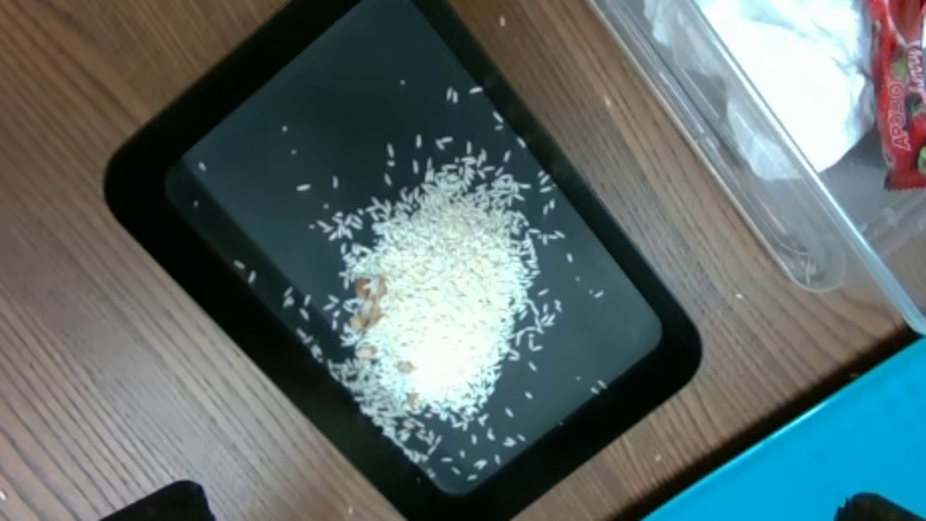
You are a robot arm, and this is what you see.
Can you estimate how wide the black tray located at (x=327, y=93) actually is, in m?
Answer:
0.206 m
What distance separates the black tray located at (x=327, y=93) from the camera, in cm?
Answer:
34.2 cm
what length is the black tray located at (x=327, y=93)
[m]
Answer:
0.296 m
